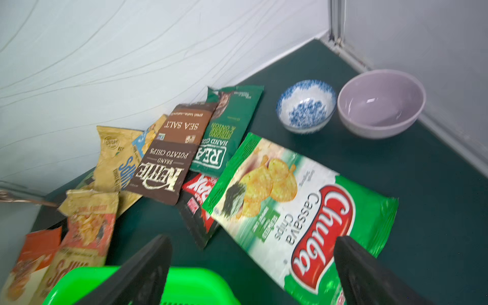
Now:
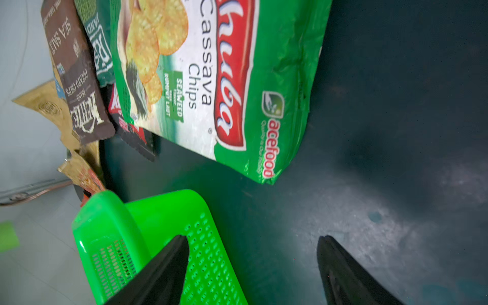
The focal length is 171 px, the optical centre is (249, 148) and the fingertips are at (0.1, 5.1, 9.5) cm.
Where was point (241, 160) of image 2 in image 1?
[310, 299]
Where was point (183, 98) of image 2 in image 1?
[272, 228]
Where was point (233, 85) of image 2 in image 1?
[321, 249]
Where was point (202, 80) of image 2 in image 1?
[291, 227]
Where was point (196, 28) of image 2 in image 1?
[300, 200]
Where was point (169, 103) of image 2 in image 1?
[259, 224]
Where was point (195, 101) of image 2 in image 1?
[280, 235]
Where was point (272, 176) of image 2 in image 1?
out of view
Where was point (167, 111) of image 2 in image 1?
[254, 227]
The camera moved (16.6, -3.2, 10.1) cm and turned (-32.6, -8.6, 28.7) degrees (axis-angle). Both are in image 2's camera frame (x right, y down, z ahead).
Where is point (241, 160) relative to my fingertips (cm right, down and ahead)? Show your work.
Match in image 1: (310, 299)
Lens distortion: small
Corrected for the turn = (310, 299) rotated by (32.6, 8.6, -28.7) degrees = (359, 140)
Disparity in x = 359 − 241 = 118 px
Pixels from centre = 359 − 249 = 110 px
Depth = (focal length × move right − pixels from centre × move ahead) / disparity = (171 × 16.6 − 110 × 10.1) / 118 = (2838.6 − 1111) / 118 = 1727.6 / 118 = 14.6 cm
Right of the camera = (x − centre x) × depth / focal length = (241 − 249) × 14.6 / 171 = -0.7 cm
Down from the camera = (y − centre y) × depth / focal length = (160 − 148) × 14.6 / 171 = 1.0 cm
From the fingertips = (right, down, depth) − fingertips = (-0.7, 1.0, 14.6) − (0.1, 5.1, 9.5) = (-0.8, -4.1, 5.1) cm
Between the fingers? no
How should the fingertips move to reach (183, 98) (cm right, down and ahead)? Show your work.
Match in image 1: (272, 228)
Lens distortion: small
Corrected for the turn = (272, 228) rotated by (32.6, 8.6, -28.7) degrees = (307, 104)
Disparity in x = 307 − 183 = 124 px
Pixels from centre = 307 − 249 = 58 px
Depth = (focal length × move right − pixels from centre × move ahead) / disparity = (171 × 16.6 − 58 × 10.1) / 124 = (2838.6 − 585.8) / 124 = 2252.8 / 124 = 18.2 cm
Right of the camera ≈ -7.0 cm
Down from the camera ≈ -5.0 cm
From the fingertips = (right, down, depth) − fingertips = (-7.0, -5.0, 18.2) − (0.1, 5.1, 9.5) = (-7.1, -10.1, 8.7) cm
Between the fingers? no
